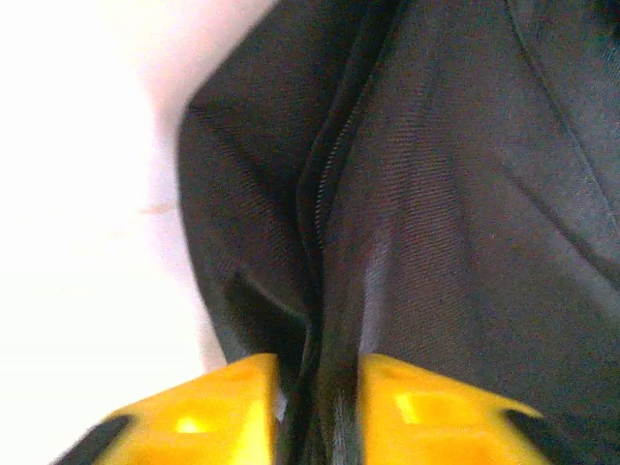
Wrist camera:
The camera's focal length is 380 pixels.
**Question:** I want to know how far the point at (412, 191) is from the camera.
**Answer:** The point at (412, 191) has a depth from the camera of 143 millimetres.

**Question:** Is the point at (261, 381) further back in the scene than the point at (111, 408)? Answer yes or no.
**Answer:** no

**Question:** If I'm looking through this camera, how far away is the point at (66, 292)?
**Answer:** The distance between the camera and the point at (66, 292) comes out to 112 millimetres.

